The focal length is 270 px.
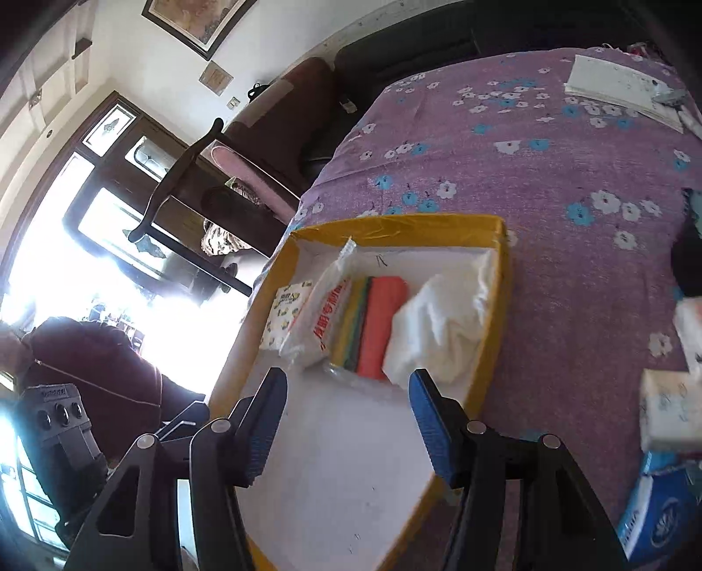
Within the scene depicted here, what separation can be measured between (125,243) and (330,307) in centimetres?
307.0

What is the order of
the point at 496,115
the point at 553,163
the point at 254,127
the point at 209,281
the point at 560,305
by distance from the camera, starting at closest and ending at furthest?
the point at 560,305
the point at 553,163
the point at 496,115
the point at 254,127
the point at 209,281

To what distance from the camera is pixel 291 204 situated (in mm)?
1265

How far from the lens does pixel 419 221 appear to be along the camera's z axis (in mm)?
190

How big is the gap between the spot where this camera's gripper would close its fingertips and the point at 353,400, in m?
0.075

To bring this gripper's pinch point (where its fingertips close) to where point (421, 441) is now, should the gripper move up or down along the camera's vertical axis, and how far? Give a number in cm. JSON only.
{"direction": "down", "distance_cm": 5.1}

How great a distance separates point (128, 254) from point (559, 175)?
3.227 m

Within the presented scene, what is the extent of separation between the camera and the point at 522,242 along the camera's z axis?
168 mm

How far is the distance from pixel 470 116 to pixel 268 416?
0.389 meters

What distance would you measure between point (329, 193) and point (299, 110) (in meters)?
1.215

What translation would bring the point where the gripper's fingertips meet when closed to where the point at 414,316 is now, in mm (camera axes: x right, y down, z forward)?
(42, -28, 37)

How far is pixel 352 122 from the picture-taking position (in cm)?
116.9

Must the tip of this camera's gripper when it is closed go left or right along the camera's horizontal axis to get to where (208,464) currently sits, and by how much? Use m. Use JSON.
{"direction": "left", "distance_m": 0.039}

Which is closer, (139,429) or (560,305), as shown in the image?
(560,305)

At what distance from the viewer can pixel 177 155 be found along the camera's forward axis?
2.318 m

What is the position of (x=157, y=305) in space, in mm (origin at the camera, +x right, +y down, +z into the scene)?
(-2182, 21, 2562)

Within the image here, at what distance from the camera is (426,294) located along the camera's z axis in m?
0.167

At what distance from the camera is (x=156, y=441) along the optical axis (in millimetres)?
63

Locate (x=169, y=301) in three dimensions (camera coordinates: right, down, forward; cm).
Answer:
(-200.7, -2.9, 258.3)

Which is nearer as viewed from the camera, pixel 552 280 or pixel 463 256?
pixel 552 280

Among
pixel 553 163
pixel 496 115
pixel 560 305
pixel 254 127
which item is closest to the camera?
pixel 560 305

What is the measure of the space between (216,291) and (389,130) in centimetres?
264.4

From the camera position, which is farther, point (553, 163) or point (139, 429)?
point (139, 429)

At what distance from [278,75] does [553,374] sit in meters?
2.257

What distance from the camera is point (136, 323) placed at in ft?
7.887

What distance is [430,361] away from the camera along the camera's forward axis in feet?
0.490

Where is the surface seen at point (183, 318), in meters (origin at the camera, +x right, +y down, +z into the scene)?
(-1.905, 0.175, 2.737)
